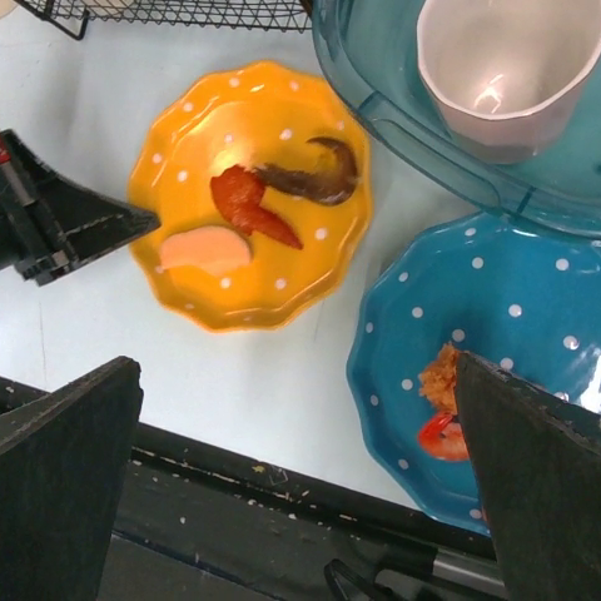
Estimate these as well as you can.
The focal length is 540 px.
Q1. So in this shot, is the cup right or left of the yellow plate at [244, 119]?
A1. right

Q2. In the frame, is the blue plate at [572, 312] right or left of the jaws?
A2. right

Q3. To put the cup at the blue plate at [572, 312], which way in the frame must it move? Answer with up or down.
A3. down

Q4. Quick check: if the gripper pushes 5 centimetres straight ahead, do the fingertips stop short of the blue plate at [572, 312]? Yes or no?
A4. yes

